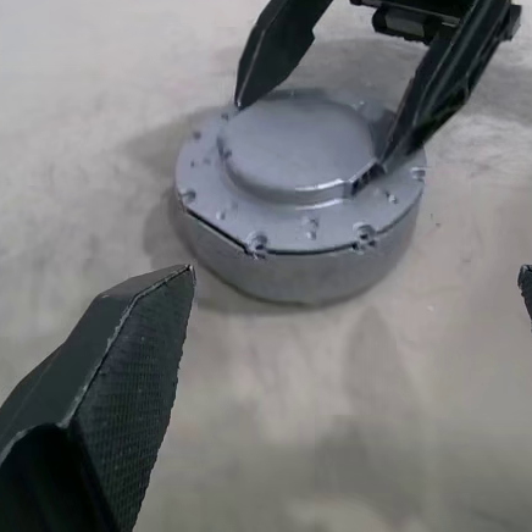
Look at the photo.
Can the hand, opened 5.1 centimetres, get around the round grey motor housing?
no
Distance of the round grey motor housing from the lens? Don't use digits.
sixteen centimetres
